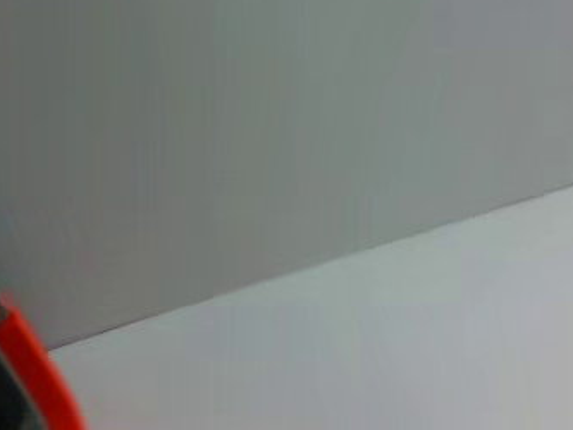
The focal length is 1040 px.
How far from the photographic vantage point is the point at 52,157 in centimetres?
70.3

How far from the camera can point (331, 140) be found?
0.70 metres

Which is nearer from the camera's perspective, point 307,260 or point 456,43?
point 456,43

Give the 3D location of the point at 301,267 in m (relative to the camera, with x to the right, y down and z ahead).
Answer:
(0.011, 0.038, 0.767)

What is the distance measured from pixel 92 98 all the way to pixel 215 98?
0.08 m

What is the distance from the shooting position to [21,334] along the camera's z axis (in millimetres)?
699

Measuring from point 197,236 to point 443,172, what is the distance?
179 millimetres

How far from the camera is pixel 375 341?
70.2 cm

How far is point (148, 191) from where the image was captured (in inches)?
28.48

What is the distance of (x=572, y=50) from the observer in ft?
2.21

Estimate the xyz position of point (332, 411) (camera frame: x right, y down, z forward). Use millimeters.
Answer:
(29, 126, 678)

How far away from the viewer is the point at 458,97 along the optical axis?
69.0cm

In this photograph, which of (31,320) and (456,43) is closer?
(456,43)

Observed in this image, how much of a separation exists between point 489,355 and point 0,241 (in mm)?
348

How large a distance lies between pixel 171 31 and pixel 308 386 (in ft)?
0.82

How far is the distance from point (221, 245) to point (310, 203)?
73mm

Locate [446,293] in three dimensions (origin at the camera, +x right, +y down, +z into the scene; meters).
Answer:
(0.106, 0.052, 0.707)

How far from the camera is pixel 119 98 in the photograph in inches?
26.76

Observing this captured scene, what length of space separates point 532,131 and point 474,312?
0.419 feet

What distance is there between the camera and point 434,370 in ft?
2.20
